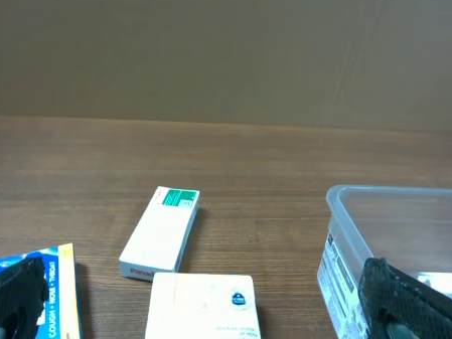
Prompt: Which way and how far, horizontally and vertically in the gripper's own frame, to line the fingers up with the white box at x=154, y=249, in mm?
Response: 46 mm to the left and 136 mm down.

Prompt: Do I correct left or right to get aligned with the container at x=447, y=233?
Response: Right.

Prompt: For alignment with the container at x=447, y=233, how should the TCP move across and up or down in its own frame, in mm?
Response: 223 mm to the right and 120 mm down.

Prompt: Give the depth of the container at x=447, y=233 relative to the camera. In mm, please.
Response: 297 mm.

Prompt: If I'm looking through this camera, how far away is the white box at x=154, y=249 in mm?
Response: 301 mm.

